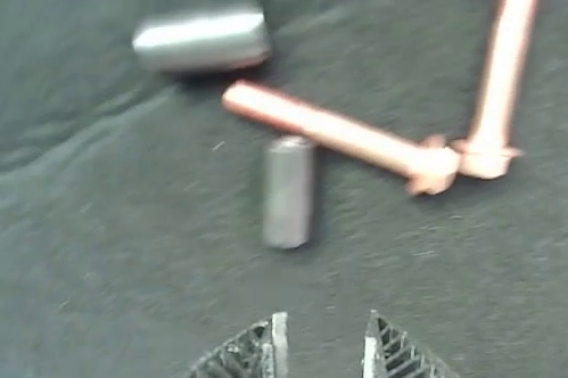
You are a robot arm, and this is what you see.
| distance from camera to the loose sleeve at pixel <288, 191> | 6.6 in |
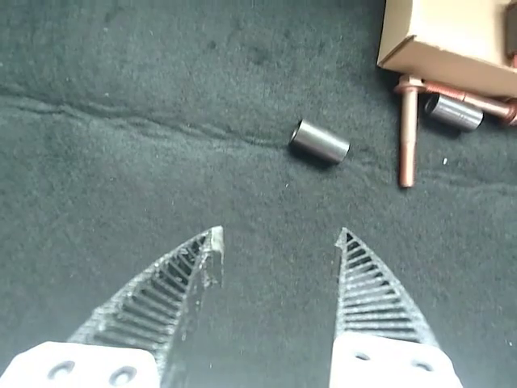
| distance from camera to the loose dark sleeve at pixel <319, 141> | 8.7 in |
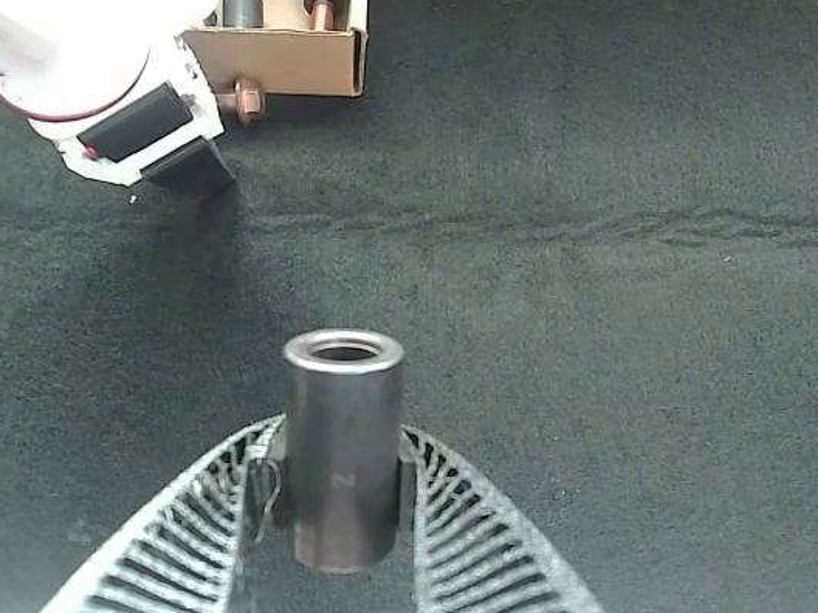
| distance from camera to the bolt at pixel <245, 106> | 11.6 in |
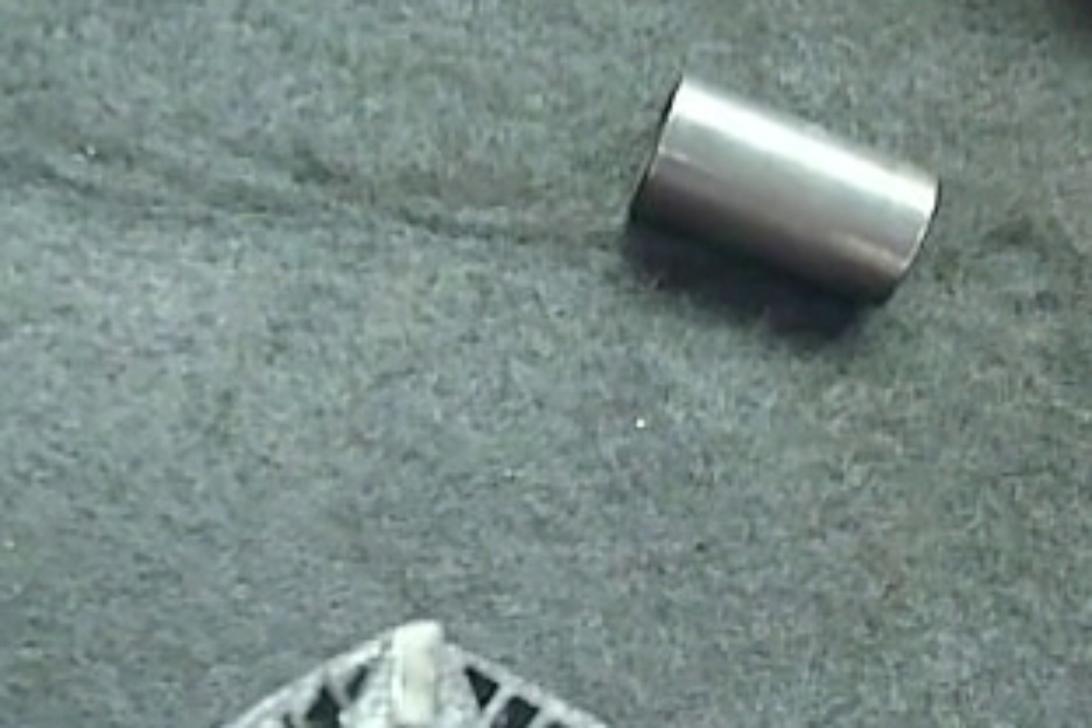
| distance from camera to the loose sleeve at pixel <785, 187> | 7.2 in |
